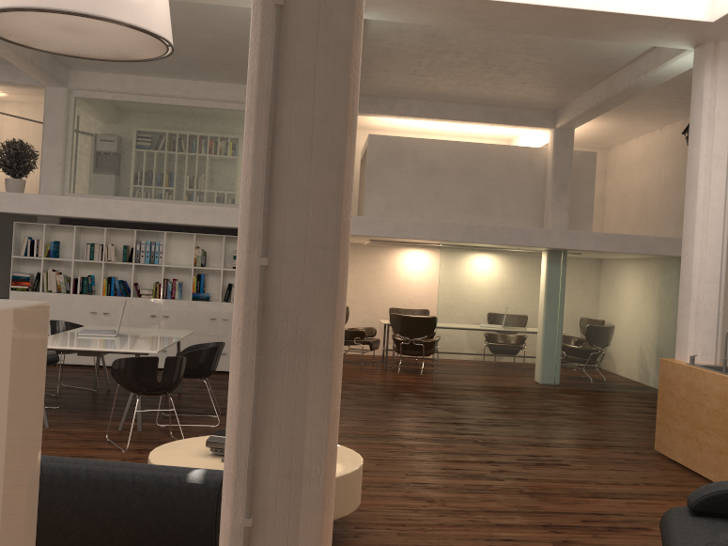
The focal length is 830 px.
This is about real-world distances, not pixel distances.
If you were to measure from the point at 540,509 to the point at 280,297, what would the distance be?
5105 mm

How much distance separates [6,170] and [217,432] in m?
11.5

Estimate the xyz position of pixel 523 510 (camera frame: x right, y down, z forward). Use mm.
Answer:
(1416, 2106, 7319)

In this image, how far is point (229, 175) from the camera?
15837 millimetres

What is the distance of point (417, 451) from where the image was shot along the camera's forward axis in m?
9.52

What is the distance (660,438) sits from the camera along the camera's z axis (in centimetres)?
999

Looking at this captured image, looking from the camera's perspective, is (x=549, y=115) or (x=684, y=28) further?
(x=549, y=115)

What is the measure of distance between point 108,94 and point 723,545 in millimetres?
13978

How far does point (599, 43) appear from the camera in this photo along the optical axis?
11271 millimetres

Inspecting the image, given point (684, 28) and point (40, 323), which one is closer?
point (40, 323)

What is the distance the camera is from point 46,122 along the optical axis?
15.5 meters

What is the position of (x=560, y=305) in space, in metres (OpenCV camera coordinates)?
(3.71, 0.62, 15.57)

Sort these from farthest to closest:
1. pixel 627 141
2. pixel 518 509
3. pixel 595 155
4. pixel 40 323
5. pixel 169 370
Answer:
1. pixel 627 141
2. pixel 595 155
3. pixel 169 370
4. pixel 518 509
5. pixel 40 323

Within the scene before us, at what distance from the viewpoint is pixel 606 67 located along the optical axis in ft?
40.9

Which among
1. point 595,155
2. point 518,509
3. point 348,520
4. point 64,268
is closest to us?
point 348,520

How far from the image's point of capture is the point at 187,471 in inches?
146

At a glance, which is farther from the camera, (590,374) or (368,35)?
(590,374)

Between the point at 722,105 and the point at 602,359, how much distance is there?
7.01 meters

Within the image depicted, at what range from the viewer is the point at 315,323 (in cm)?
309

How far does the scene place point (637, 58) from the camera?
11.9m

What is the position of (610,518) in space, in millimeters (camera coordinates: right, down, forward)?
(2160, 2153, 7209)

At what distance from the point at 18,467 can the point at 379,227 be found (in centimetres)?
1285

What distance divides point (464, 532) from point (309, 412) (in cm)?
400
